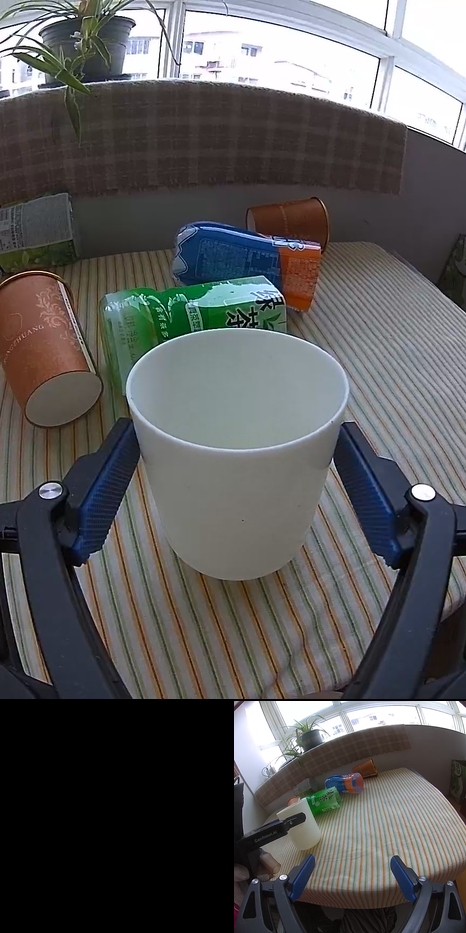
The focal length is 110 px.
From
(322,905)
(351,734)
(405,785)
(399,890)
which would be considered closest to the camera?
(399,890)

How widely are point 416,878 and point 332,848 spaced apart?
17.8 cm

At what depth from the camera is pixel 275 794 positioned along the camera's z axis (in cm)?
52.5

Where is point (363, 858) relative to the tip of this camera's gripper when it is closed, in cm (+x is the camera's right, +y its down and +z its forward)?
(2.1, 2.6, 5.2)

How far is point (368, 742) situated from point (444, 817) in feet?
1.28

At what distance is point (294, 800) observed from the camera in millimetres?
336

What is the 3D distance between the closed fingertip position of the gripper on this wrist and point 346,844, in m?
0.09

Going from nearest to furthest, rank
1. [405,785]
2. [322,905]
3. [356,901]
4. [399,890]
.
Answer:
[399,890]
[356,901]
[322,905]
[405,785]

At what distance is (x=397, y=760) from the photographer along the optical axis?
41.5 centimetres

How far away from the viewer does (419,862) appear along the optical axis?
13.3 cm

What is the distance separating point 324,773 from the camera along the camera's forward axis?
0.47 m

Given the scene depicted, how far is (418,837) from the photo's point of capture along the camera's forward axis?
6.47 inches

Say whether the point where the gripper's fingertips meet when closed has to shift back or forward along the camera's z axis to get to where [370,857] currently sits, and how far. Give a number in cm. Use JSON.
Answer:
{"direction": "forward", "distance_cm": 4.8}

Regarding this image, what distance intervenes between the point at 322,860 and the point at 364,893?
10.5 centimetres

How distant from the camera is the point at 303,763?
429 millimetres

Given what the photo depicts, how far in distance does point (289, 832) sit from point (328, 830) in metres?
0.09

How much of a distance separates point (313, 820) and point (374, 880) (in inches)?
6.28

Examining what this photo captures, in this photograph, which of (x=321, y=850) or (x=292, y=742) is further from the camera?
(x=292, y=742)

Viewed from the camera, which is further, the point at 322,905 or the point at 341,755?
the point at 341,755

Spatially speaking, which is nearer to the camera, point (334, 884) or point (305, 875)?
point (305, 875)

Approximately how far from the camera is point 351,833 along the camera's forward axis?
229 millimetres

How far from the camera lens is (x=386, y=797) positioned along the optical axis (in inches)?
10.80

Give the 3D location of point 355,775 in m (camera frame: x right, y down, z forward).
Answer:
(0.015, -0.125, 0.313)

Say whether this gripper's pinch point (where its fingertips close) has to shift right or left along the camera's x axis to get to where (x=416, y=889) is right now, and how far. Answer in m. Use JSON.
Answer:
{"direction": "right", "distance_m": 0.046}

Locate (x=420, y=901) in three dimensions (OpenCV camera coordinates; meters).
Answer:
(0.043, 0.050, 0.041)

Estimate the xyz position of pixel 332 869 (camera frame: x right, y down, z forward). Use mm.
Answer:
(-32, 95, 181)

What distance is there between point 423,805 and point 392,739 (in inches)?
13.17
